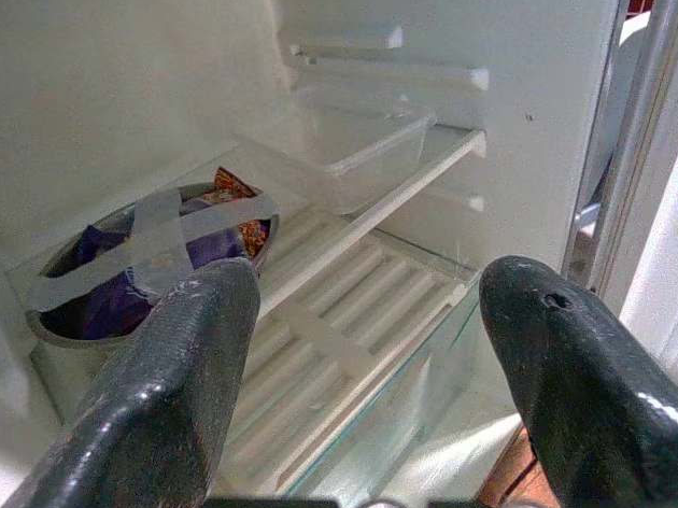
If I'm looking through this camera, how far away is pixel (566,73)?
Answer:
334 millimetres
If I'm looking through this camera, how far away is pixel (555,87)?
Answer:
345 millimetres
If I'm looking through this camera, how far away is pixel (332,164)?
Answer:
311 millimetres
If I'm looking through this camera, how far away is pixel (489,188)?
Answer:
442 millimetres
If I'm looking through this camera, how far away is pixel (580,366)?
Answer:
64 millimetres
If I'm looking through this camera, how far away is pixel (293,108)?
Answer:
533 millimetres
